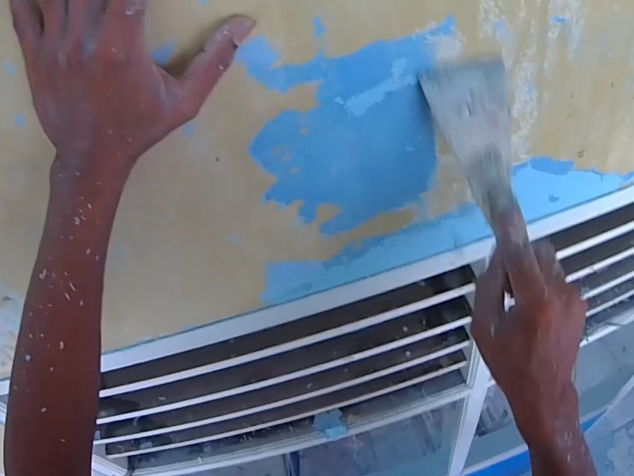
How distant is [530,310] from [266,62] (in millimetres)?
241

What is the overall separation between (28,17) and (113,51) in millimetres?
68

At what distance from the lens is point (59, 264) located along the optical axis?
10.16 inches

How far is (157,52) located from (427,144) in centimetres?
22.1

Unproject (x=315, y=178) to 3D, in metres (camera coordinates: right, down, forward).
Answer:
(-0.002, -0.047, 0.367)

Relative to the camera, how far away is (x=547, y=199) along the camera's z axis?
44.7 centimetres

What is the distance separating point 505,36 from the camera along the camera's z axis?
11.84 inches

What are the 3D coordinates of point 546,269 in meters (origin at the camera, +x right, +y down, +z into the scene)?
(0.168, 0.024, 0.306)

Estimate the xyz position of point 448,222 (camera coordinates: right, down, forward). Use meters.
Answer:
(0.130, -0.015, 0.442)

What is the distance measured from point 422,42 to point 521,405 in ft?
0.913

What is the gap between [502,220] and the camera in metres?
0.308

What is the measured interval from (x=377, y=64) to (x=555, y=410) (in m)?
0.288

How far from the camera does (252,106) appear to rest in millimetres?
308

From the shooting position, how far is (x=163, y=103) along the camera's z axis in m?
0.254

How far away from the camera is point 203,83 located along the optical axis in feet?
0.850

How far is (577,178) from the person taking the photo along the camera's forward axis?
0.440 m

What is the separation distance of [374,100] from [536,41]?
0.141 m

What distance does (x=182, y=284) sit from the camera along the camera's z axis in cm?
42.4
